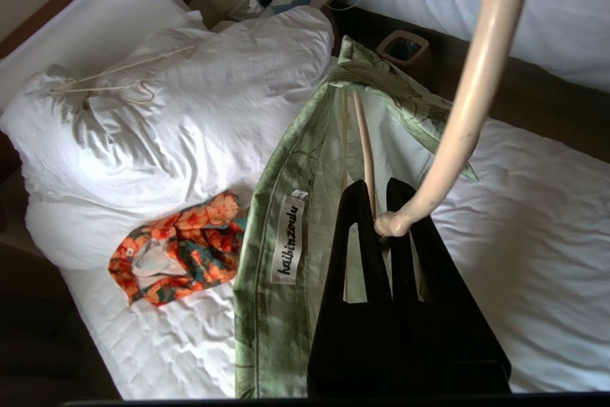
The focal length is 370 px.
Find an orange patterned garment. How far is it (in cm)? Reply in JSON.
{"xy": [176, 254], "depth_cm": 95.0}
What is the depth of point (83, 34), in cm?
118.1
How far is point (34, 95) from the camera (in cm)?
89.6
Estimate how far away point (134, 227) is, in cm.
105.0
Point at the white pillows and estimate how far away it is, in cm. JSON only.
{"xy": [153, 113], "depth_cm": 93.9}
